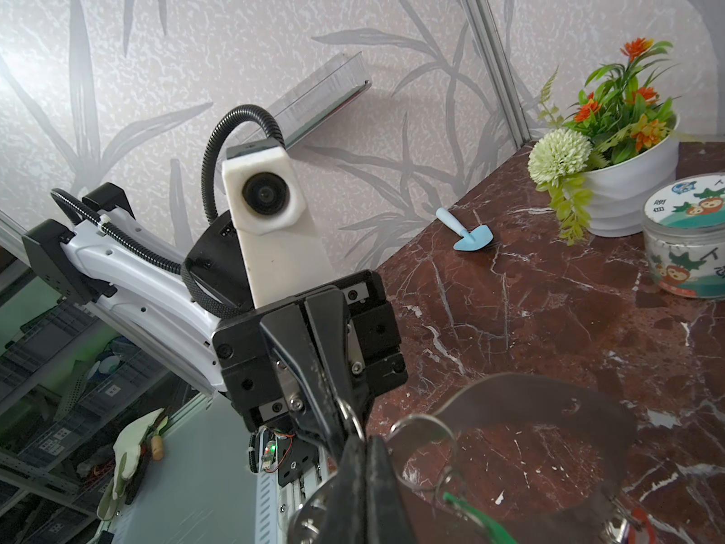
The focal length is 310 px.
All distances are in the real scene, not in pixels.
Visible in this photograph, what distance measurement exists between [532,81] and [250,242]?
2.582 ft

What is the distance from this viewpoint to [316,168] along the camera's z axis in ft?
2.363

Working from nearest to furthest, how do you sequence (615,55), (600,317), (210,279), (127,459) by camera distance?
(210,279), (600,317), (615,55), (127,459)

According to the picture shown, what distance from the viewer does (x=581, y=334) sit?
0.361 meters

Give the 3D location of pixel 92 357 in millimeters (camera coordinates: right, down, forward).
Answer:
(-1866, 549, 2099)

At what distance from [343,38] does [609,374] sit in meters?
0.713

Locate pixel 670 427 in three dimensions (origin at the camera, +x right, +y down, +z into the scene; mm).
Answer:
(267, 126, 264)

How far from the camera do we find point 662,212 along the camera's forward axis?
308 millimetres

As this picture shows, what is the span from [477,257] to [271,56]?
1.821 ft

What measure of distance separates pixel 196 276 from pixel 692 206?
1.467ft

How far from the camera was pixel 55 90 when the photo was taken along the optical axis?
1.807ft

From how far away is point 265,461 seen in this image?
1.643 ft

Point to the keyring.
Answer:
(550,400)

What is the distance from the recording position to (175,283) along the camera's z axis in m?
0.306

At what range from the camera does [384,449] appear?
8.3 cm

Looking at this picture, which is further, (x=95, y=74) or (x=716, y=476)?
(x=95, y=74)

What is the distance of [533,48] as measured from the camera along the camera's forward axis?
0.641 meters

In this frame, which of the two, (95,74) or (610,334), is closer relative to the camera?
(610,334)
